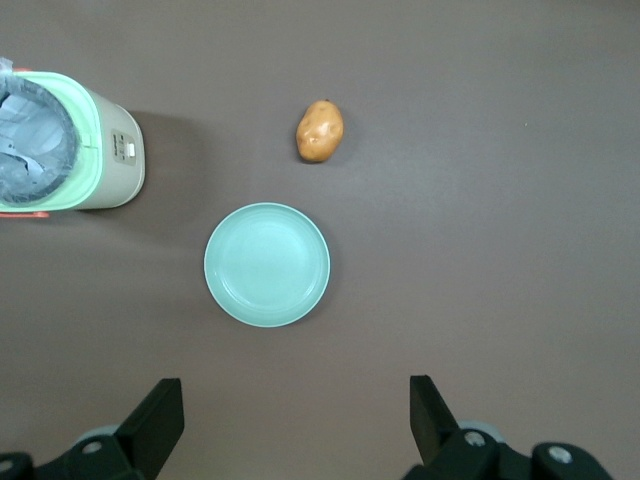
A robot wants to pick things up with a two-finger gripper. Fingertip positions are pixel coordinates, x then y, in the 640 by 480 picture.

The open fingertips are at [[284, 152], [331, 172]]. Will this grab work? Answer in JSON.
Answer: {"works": false, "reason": "slips"}

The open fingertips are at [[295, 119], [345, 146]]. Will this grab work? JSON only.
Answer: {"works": true}

